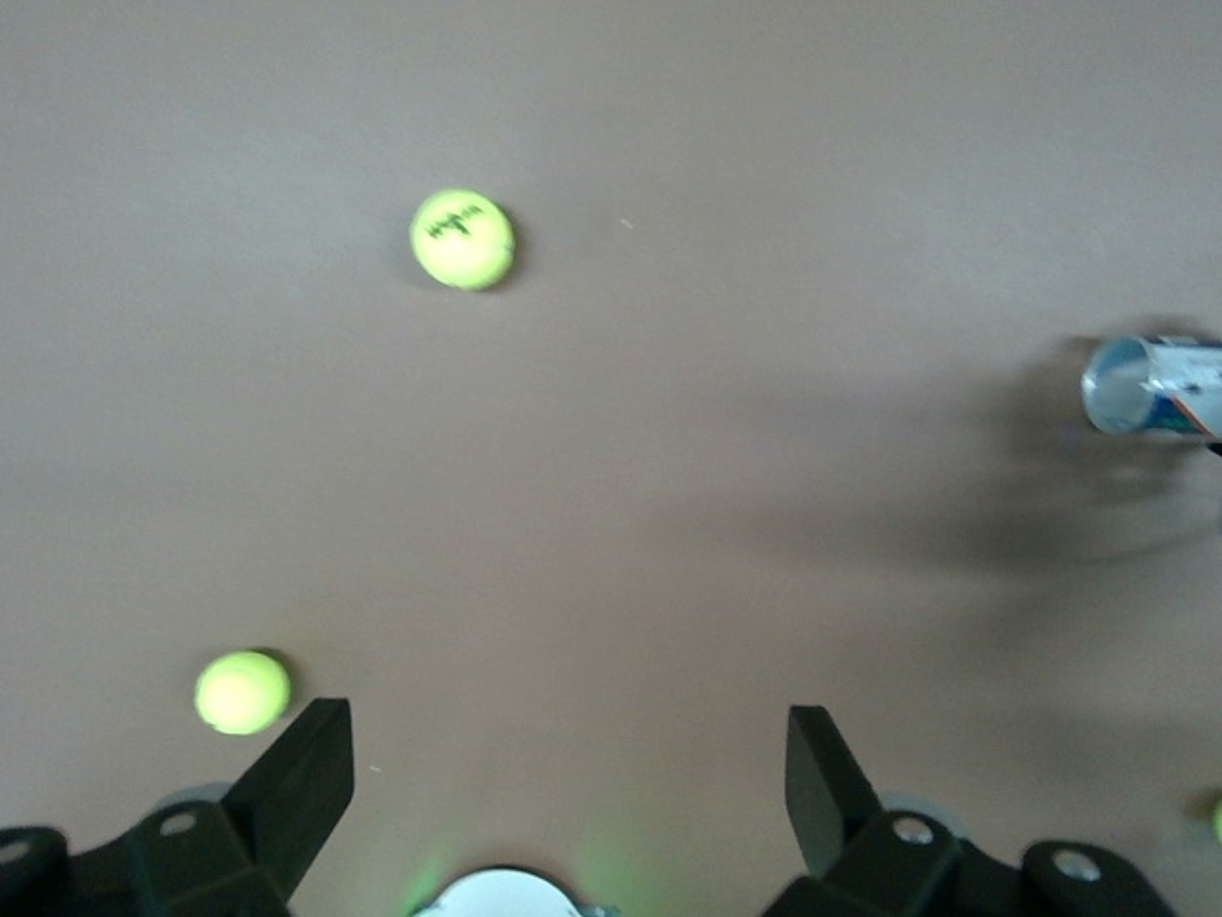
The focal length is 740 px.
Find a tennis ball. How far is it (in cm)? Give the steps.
Position in the image: (461, 230)
Edges: (411, 239), (512, 239)
Apparent size = 512 - 411 = 101 px
Real size ≈ 7.1 cm
Depth = focal length · real size / apparent size = 740 · 7.1 / 101 = 52.0 cm
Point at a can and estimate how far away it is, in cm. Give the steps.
Position in the image: (1142, 383)
Edges: (1151, 339), (1151, 430)
Apparent size = 430 - 339 = 91 px
Real size ≈ 7.1 cm
Depth = focal length · real size / apparent size = 740 · 7.1 / 91 = 57.7 cm
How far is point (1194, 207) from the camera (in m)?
0.577
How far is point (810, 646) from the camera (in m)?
0.656
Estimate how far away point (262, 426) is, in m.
0.605
